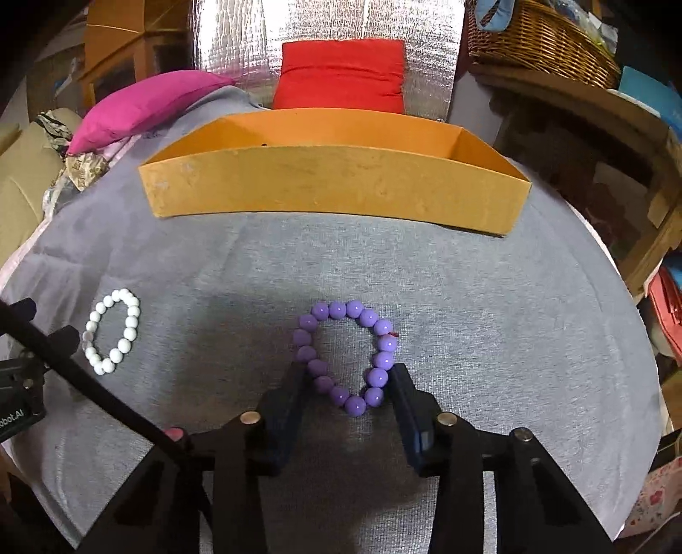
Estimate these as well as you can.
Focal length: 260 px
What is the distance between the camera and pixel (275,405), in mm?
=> 84 millimetres
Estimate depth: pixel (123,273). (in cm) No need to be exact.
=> 17 centimetres
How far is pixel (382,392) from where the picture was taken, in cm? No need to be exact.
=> 12 centimetres
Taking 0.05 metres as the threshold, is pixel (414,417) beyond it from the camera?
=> Yes
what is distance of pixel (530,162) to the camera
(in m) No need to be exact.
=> 0.68 metres
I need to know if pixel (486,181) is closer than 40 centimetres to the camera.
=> Yes
